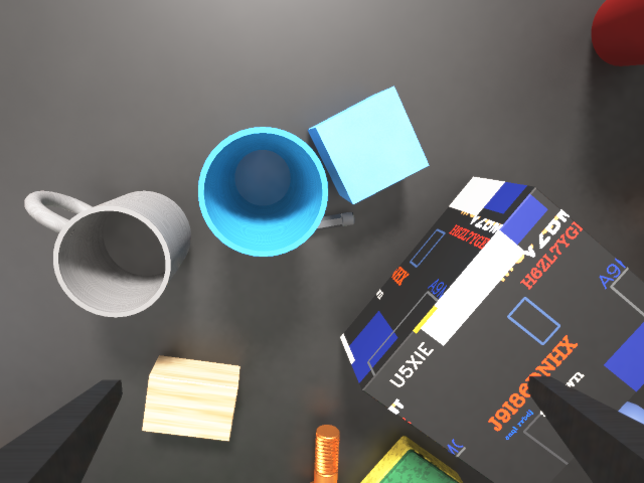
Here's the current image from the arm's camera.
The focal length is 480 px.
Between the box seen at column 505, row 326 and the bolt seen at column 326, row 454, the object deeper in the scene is the bolt.
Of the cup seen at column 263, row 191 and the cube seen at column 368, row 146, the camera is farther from the cup.
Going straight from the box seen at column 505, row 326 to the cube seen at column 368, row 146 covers 15 centimeters.
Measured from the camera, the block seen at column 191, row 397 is 35 centimeters away.
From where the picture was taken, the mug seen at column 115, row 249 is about 35 centimeters away.
